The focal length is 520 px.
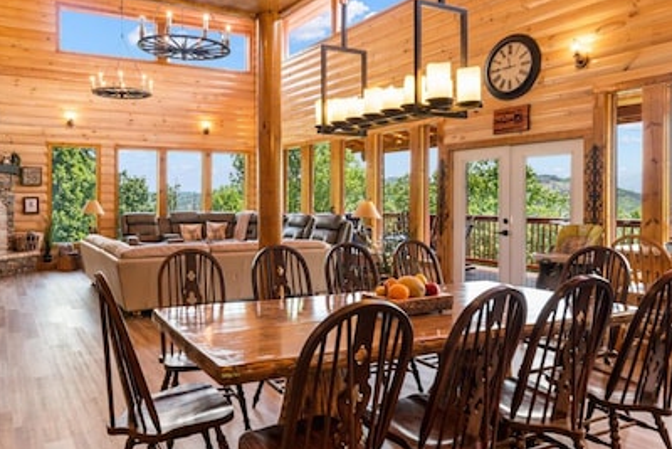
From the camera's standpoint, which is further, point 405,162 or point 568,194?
point 405,162

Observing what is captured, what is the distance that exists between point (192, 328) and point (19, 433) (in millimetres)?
1419

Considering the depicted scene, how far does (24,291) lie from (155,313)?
5.52 m

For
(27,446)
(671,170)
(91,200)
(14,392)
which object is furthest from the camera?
(91,200)

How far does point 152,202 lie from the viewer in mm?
10699

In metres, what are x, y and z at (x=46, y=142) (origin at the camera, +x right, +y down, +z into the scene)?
(-5.68, -1.61, 9.42)

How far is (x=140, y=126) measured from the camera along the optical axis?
34.1 ft

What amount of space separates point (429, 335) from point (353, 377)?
75 cm

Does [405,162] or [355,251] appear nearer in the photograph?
[355,251]

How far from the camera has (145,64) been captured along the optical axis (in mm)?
10449

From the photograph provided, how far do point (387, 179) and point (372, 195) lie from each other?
37 cm

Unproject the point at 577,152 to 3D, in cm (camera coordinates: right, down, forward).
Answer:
(248, -78, 583)

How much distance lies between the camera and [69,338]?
4.66 meters

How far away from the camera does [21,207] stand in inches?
357

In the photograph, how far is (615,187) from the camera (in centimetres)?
559

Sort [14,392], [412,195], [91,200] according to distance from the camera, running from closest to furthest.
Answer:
[14,392]
[412,195]
[91,200]

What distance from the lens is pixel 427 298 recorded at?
8.93ft

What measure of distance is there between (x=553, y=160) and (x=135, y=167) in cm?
794

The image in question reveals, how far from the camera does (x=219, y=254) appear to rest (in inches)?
237

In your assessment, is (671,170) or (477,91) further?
(671,170)

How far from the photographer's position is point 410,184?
7697 mm

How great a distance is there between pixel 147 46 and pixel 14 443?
6.32 meters

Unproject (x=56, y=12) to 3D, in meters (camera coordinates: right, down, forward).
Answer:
(-5.56, -4.21, 9.46)
